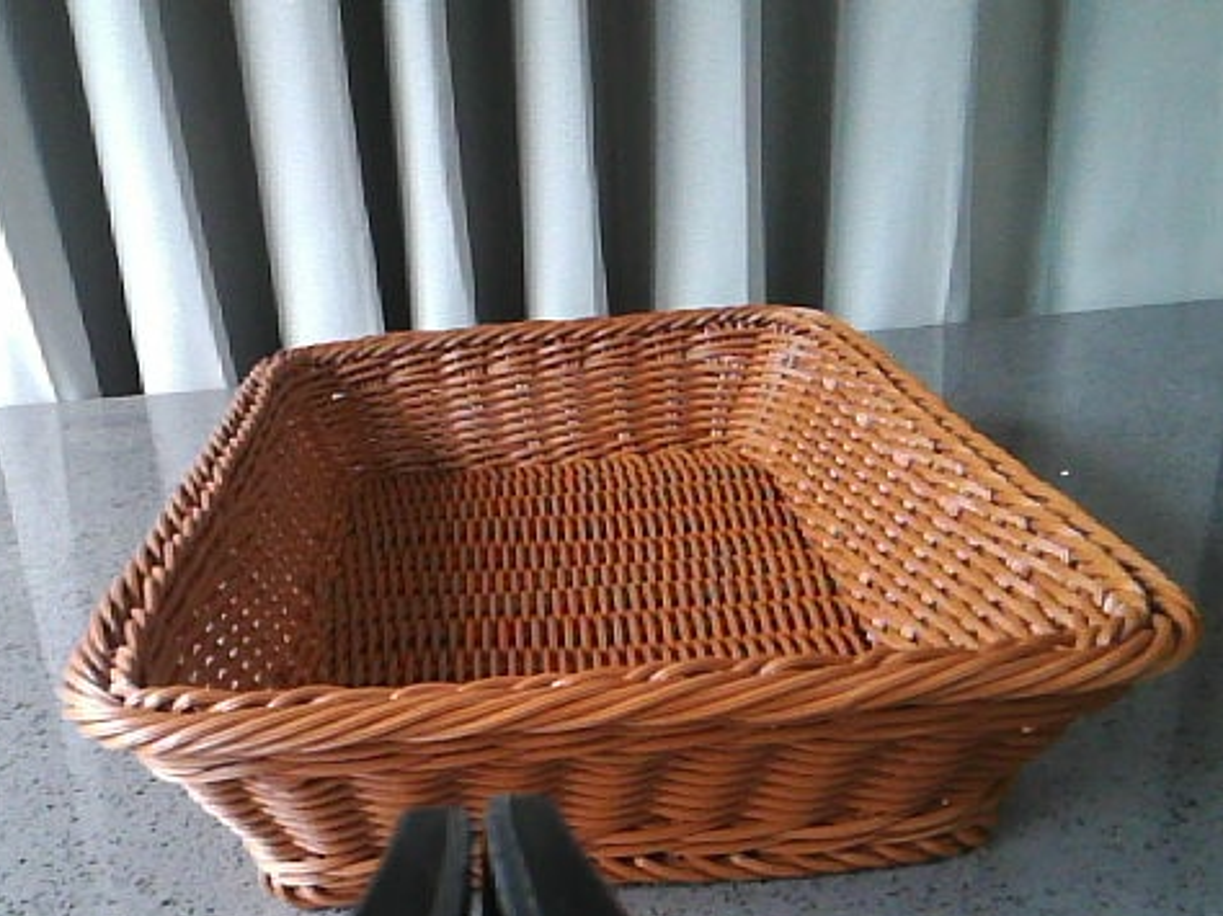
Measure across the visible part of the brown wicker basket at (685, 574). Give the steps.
Actual size ~ 24.8 cm
Opposite edges: (87, 635), (1150, 566)
Apparent size = sqrt((1150 - 87)**2 + (635 - 566)**2) = 1065 px
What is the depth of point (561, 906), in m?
0.088
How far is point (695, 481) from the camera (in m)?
0.526
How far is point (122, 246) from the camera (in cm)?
73.7
